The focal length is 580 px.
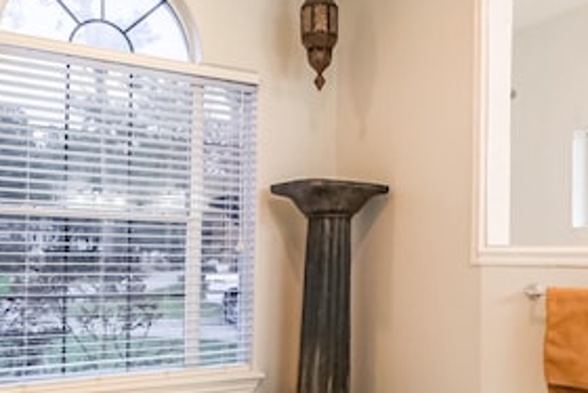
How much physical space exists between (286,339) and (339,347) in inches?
15.0

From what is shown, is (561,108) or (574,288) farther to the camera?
(561,108)

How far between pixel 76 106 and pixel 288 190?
93 centimetres

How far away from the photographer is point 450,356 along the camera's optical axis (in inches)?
85.3

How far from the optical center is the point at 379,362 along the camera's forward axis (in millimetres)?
2548

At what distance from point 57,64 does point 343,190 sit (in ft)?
4.12

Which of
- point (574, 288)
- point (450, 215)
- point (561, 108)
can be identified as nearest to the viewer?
point (574, 288)

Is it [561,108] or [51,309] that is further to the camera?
[561,108]

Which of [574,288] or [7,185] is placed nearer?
[574,288]

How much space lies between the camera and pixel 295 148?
9.41 ft

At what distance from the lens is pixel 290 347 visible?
2.78 metres

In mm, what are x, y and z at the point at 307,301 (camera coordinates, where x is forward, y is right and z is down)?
(2524, 62, 468)

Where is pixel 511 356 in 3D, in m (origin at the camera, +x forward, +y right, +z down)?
(1.96, 0.75, 0.56)

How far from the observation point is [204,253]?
8.75 feet

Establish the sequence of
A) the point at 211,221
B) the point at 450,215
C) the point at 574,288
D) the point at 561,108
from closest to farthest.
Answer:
1. the point at 574,288
2. the point at 450,215
3. the point at 211,221
4. the point at 561,108

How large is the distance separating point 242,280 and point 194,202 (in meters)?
0.43

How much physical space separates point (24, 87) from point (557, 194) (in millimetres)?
2725

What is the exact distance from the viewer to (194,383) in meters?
2.54

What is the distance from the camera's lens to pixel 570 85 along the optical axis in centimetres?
324

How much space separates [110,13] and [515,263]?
1.96m

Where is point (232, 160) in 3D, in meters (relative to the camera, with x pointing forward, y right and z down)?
(2.75, -0.28, -0.15)

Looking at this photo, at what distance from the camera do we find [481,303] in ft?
6.78

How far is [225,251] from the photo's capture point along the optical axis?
271 cm
